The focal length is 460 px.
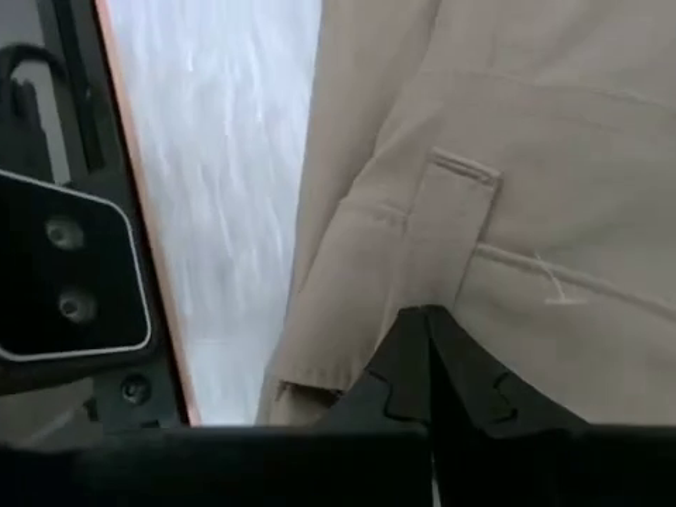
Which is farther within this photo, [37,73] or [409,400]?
[37,73]

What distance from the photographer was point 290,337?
0.376 feet

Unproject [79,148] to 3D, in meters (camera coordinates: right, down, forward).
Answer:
(-0.078, -0.032, 0.145)

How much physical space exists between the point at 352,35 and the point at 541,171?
0.06m

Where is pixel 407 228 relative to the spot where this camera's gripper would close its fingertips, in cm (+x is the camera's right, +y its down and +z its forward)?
(-0.3, -2.5, 0.6)

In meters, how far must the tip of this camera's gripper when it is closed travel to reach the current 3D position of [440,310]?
0.008

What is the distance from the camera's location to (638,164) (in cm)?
10.4

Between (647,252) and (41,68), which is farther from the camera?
(41,68)

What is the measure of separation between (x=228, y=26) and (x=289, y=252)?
0.07 metres

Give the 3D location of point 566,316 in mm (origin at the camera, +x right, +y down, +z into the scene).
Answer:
(55, 15, 105)

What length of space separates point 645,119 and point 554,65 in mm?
26

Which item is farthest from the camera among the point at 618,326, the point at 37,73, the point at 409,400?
the point at 37,73

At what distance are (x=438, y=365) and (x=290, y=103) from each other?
0.09m

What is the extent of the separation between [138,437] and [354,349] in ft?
0.26

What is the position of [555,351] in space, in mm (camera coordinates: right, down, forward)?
(53, 24, 105)

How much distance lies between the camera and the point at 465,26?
0.12 m

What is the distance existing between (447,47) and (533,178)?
4.3 cm

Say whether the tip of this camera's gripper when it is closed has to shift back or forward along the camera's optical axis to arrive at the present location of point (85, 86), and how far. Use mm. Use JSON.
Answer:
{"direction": "forward", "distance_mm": 39}

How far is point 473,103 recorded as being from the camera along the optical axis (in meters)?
0.12

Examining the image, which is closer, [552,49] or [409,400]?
[409,400]

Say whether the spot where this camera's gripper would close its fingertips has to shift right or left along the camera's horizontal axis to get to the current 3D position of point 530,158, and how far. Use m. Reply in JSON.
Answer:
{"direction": "right", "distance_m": 0.028}

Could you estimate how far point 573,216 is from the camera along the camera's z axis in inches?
4.19

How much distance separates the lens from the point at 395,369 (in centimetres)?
7.2

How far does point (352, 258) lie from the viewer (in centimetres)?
11.4

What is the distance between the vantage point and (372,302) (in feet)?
0.37

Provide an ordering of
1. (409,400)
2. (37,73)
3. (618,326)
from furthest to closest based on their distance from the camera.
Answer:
(37,73), (618,326), (409,400)

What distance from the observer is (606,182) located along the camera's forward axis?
4.16 inches
